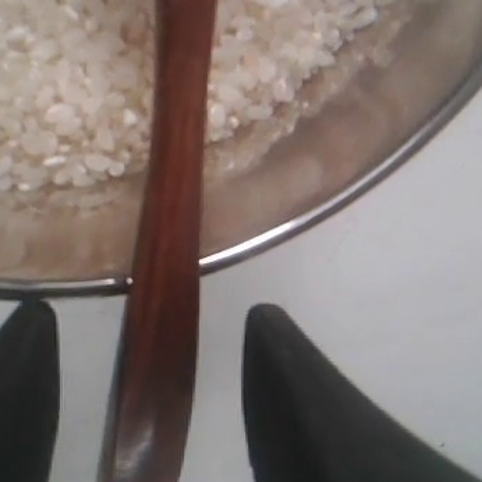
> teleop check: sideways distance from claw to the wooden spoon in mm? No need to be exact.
left 2
